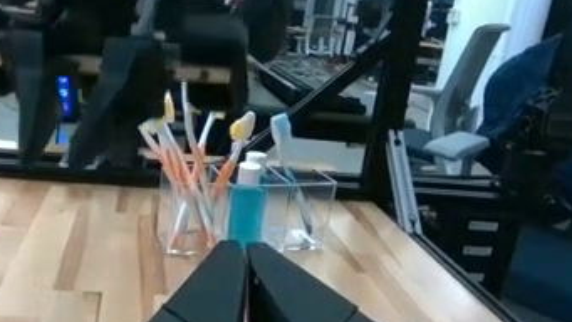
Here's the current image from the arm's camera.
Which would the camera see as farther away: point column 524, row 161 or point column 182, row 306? point column 524, row 161
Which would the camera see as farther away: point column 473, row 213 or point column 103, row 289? point column 473, row 213
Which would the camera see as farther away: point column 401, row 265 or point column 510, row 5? point column 510, row 5
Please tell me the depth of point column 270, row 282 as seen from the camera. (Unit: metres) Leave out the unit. 0.088
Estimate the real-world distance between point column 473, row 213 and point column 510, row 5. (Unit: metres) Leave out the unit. 3.010
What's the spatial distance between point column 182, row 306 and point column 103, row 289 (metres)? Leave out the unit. 0.397
